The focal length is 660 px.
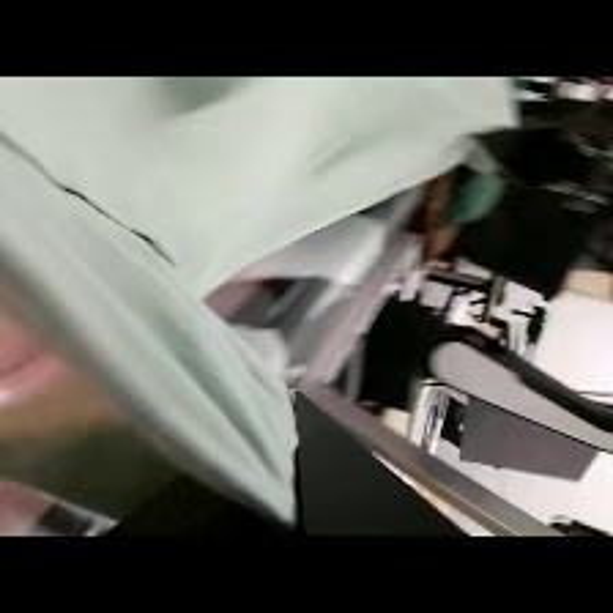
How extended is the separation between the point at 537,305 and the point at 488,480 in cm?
97.9

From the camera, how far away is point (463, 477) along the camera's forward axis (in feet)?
2.042

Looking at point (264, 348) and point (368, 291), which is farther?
point (368, 291)

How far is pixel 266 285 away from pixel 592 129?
1372 mm

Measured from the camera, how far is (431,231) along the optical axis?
0.977m

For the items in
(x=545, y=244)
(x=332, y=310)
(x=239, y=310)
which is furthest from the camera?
(x=545, y=244)

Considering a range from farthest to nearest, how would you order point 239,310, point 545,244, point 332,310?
point 545,244
point 332,310
point 239,310

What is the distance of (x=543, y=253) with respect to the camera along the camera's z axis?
5.542 ft

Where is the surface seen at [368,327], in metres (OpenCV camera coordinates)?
(0.101, 0.012, 0.805)

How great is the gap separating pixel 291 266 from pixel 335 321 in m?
0.187

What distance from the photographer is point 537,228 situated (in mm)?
1687

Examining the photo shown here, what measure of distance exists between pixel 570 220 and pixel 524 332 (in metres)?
1.816

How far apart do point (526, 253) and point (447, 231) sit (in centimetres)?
76.9

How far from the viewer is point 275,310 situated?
554 mm

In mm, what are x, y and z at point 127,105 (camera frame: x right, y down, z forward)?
(-69, -93, 287)

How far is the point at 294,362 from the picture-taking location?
25.10 inches

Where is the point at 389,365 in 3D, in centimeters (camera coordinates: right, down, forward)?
(12.7, 5.9, 80.1)

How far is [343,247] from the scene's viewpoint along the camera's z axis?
26.47 inches

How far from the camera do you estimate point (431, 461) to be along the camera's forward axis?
0.631 meters

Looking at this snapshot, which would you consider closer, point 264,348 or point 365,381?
point 264,348

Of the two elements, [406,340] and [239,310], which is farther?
[406,340]

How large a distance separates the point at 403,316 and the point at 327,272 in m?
0.187

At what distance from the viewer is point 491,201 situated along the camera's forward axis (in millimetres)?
1038
